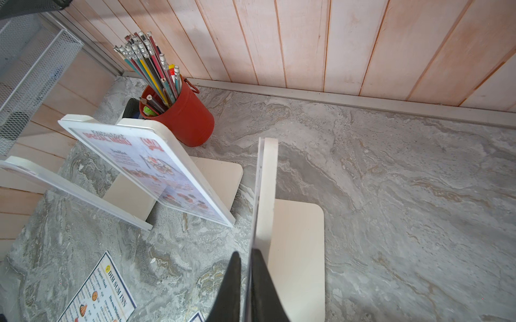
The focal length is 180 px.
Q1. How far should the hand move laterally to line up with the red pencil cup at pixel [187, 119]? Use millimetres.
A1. left: 115 mm

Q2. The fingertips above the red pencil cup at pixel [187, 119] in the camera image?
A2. no

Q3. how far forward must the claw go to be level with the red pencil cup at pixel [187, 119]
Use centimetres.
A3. 26.7 cm

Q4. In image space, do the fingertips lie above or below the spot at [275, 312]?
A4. above

